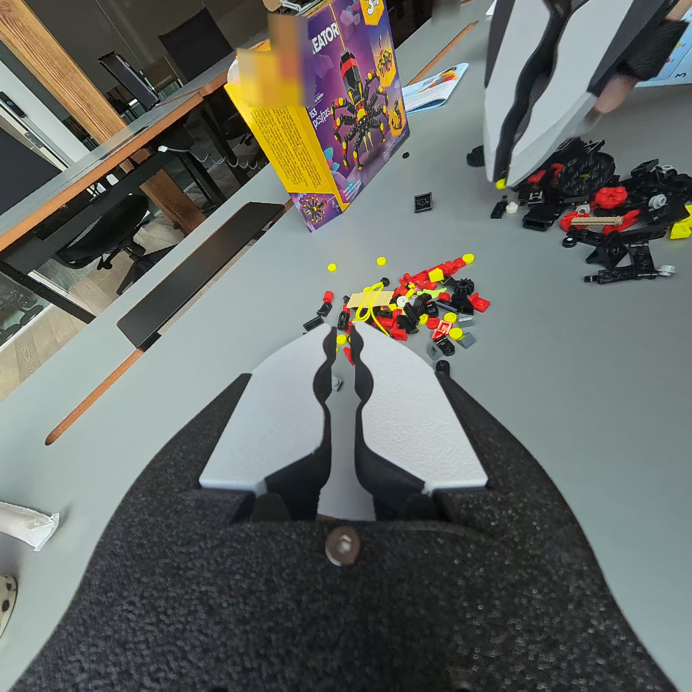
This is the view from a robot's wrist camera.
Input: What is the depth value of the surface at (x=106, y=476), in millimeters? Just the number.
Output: 230
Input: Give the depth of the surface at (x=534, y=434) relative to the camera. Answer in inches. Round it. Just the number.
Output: 6
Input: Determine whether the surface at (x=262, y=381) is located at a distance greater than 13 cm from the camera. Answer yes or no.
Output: no
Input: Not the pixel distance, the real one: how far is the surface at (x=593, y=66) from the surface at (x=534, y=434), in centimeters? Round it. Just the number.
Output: 19
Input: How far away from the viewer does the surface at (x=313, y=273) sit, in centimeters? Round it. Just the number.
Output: 28
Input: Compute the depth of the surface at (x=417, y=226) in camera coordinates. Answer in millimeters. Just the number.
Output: 263
